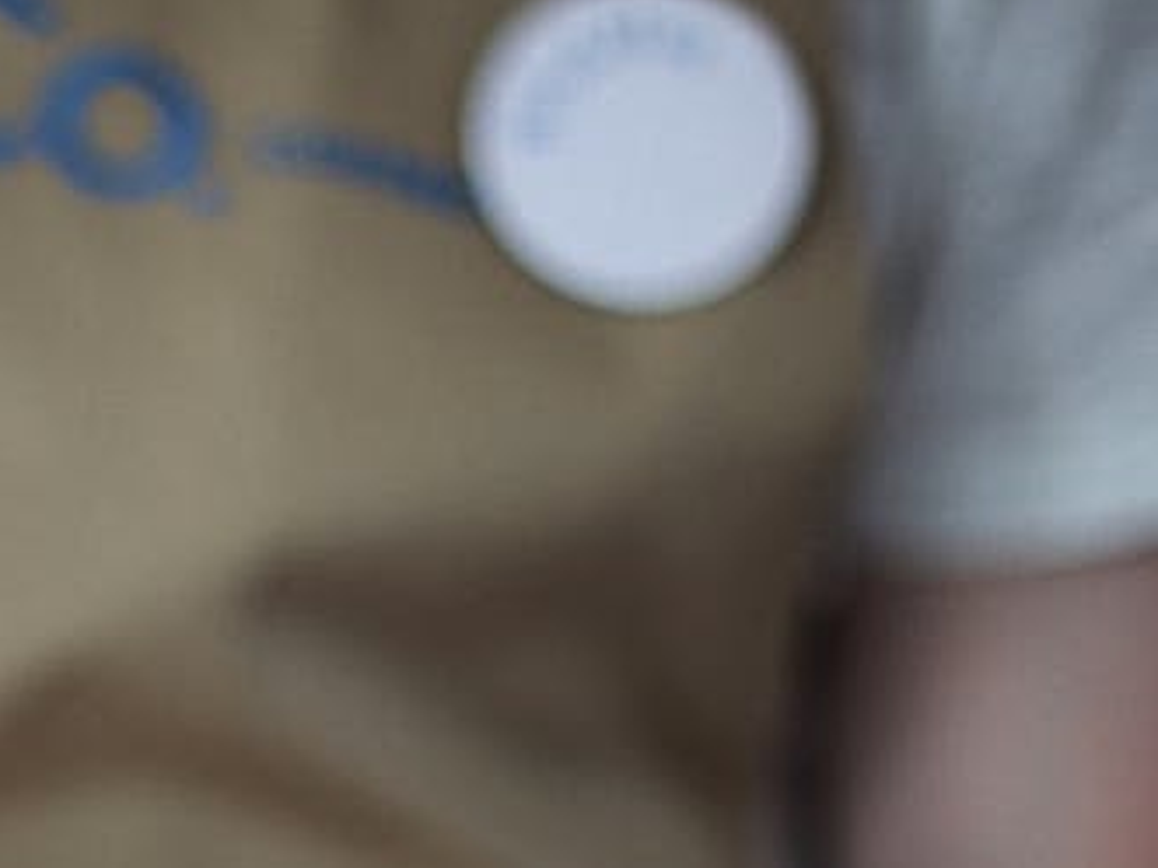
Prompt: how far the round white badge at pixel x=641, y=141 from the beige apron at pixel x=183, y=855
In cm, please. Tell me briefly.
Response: Around 14.5 cm, point to point.

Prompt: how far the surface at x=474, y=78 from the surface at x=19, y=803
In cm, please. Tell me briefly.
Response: Around 14.9 cm, point to point.

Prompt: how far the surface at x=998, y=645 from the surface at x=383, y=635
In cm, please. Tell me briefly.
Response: Around 12.8 cm, point to point.

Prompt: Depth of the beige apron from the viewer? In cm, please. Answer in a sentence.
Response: Its depth is about 111.6 cm.

